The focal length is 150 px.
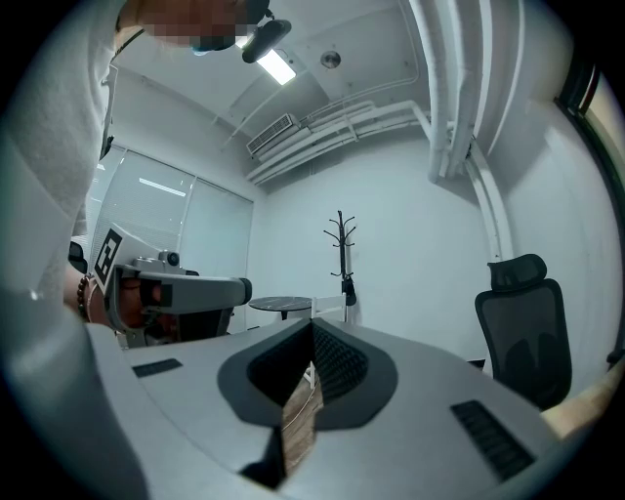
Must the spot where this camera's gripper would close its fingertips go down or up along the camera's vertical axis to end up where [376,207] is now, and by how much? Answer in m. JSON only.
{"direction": "up", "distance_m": 0.472}

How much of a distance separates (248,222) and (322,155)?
1738 mm

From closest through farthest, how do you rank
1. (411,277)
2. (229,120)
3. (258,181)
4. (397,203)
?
(411,277)
(397,203)
(229,120)
(258,181)

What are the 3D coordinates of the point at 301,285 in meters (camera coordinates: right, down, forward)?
(-0.132, 0.582, 1.955)

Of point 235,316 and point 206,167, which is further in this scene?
point 235,316

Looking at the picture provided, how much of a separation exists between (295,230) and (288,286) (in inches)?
32.94

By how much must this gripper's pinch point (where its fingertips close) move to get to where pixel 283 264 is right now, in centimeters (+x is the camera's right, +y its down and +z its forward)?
(-41.0, 26.8, 209.6)

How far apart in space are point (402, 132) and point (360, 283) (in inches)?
83.14

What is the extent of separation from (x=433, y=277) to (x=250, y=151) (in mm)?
2953

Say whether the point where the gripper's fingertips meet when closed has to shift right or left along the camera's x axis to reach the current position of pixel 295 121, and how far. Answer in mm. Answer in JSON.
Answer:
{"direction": "left", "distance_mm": 203}

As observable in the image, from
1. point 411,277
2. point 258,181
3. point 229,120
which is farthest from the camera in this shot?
point 258,181

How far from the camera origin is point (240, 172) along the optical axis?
2382 millimetres

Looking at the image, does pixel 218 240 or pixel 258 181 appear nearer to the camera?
pixel 218 240

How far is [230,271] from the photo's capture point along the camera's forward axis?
2157 millimetres

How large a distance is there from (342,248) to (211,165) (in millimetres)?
2336

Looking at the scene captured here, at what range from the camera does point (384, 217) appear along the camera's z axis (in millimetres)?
1544

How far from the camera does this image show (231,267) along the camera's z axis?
217.8cm

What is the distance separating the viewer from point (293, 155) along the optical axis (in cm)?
208.0

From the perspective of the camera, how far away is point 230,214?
2218 millimetres

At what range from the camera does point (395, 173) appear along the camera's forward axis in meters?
1.55

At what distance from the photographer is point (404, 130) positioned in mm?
1528

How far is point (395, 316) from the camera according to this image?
4.202ft

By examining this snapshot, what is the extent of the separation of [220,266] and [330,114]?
2667 mm

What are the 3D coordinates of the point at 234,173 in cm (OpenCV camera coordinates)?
(-134.1, -123.3, 227.8)

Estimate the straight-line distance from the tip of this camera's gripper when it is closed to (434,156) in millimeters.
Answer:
1649

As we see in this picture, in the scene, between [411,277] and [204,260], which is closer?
[411,277]

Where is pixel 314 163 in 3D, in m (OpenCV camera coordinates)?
(0.069, -1.358, 2.321)
